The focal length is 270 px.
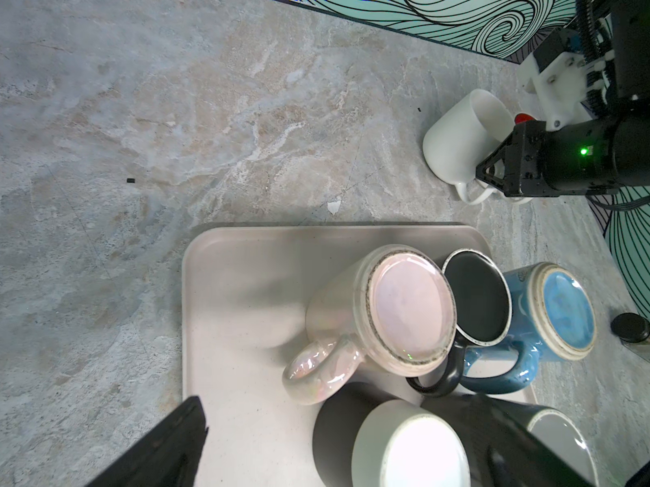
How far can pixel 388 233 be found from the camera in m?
0.344

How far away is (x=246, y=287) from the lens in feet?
0.871

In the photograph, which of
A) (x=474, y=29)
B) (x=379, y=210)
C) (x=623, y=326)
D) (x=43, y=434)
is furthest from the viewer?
(x=474, y=29)

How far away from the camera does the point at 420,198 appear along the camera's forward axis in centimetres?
38.6

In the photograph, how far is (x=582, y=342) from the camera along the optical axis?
228 mm

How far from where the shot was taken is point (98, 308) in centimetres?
22.5

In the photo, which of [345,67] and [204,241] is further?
[345,67]

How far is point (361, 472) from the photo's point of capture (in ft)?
0.569

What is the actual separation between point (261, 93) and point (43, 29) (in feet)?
0.695

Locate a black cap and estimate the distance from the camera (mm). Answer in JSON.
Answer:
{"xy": [631, 326], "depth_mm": 415}

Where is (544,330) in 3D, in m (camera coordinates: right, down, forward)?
(0.190, 0.071, 0.226)

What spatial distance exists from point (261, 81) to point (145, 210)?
21.5cm

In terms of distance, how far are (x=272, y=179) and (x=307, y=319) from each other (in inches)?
6.07

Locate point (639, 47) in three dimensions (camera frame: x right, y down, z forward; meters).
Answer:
(0.216, -0.126, 0.181)

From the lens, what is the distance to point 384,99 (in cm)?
43.1

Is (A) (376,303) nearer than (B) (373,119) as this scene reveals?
Yes

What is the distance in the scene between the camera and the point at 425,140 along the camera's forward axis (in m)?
0.414

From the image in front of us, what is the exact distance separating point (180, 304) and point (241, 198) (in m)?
0.117
